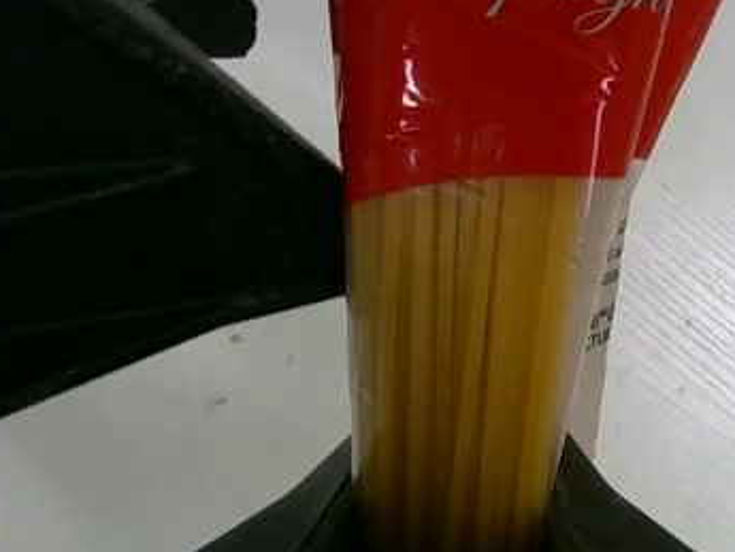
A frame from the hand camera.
The spot at pixel x=141, y=542 lies at roughly 34.9 cm from the camera.
The 3D distance between the spot at pixel x=201, y=425 and the spot at pixel x=461, y=3 comes to 29.1 cm.
From where the picture was taken, the spot at pixel x=201, y=425 is about 35.3 cm away.
The camera is separated from the spot at pixel x=365, y=154 by 9.5 cm.
The spot at pixel x=516, y=158 has a depth from the camera of 9.0 cm.
Relative to the camera, the spot at pixel x=678, y=307 sits at a depth of 32.6 cm.
Straight-line distance, the spot at pixel x=365, y=154 to the spot at pixel x=572, y=508: 4.7 cm.
A string stretched from the spot at pixel x=141, y=542 to the spot at pixel x=516, y=158 would measure 30.5 cm.
